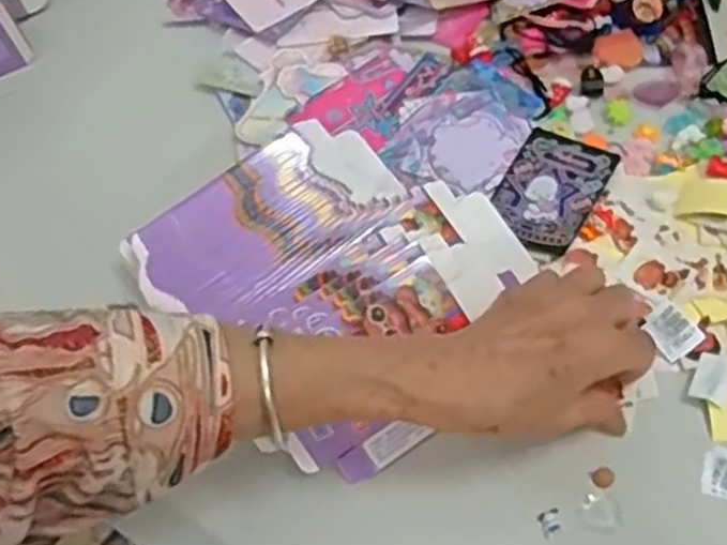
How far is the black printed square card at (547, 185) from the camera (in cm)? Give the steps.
Endpoints: (591, 146), (527, 249)
Physical span: about 7.6 cm
Span in pixels = sqrt((591 - 527)^2 + (249 - 146)^2) = 121 px
Focal length: about 810 px
Distance = focal length * physical span / span in pixels = 810 * 7.6 / 121 = 50.9 cm
